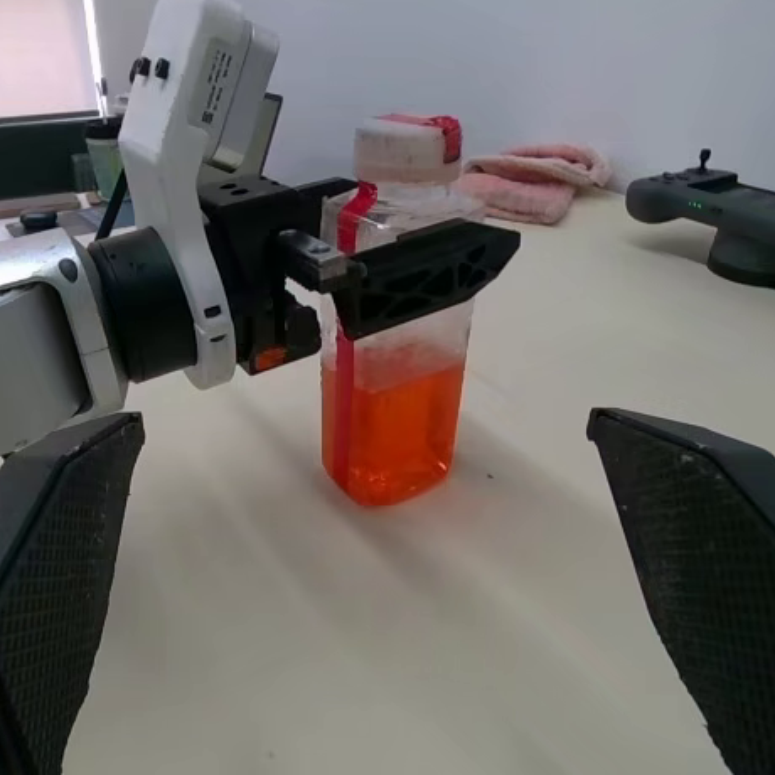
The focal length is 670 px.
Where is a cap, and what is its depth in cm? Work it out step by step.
Position in the image: (398, 147)
Opposite edges: (356, 149), (460, 149)
Span in pixels = 460 - 356 = 104 px
True span ≈ 3.5 cm
Depth = focal length * true span / span in pixels = 670 * 3.5 / 104 = 22.5 cm
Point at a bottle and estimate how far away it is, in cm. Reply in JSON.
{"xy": [395, 383], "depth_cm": 26.0}
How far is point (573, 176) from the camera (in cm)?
67.2
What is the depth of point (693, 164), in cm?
62.8
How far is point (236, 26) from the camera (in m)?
0.173
